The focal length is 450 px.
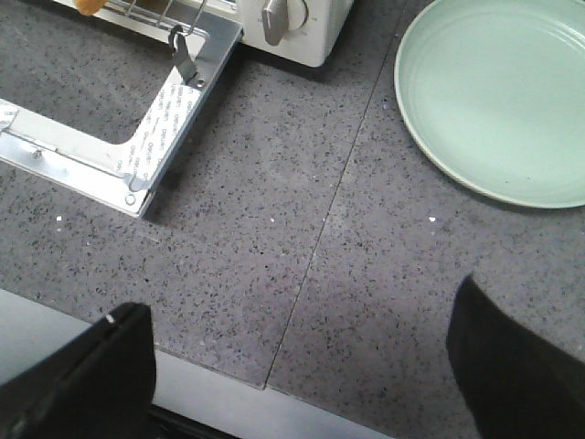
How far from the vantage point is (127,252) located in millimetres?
318

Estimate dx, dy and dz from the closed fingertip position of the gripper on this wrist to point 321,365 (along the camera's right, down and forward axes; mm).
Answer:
(18, 70, 177)

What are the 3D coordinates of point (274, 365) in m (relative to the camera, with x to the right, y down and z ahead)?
(-0.010, 0.102, 0.293)

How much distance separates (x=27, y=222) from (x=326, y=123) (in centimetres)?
23.2

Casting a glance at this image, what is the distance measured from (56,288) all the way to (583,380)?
0.314 meters

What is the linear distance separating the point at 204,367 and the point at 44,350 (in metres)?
0.105

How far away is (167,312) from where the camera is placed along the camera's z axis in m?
0.305

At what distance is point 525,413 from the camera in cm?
8.2

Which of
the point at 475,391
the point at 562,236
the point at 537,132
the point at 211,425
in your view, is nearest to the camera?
the point at 475,391

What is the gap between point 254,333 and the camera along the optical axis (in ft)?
0.985

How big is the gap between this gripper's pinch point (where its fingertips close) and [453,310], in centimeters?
3.9

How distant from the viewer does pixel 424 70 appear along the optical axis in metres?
0.366

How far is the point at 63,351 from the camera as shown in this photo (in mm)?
89

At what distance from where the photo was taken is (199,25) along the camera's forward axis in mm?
337

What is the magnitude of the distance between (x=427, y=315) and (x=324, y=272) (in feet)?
0.245

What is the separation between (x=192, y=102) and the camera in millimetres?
313

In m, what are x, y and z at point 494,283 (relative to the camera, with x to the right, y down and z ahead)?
(0.141, 0.052, 0.313)

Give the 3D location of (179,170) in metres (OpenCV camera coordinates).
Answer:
(-0.083, -0.029, 0.341)

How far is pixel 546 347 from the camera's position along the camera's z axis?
8.6 cm

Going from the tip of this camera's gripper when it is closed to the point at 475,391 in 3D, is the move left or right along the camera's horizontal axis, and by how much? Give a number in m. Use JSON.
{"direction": "right", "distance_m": 0.039}

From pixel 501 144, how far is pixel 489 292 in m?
0.114

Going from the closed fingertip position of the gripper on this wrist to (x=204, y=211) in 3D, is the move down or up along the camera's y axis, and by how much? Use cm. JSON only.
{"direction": "up", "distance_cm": 3.0}

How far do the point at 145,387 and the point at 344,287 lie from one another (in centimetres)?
21.4

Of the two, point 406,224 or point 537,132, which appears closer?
point 406,224

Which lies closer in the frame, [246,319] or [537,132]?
[246,319]

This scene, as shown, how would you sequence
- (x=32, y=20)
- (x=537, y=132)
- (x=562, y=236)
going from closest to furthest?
1. (x=562, y=236)
2. (x=537, y=132)
3. (x=32, y=20)

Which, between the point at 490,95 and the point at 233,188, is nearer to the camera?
the point at 233,188
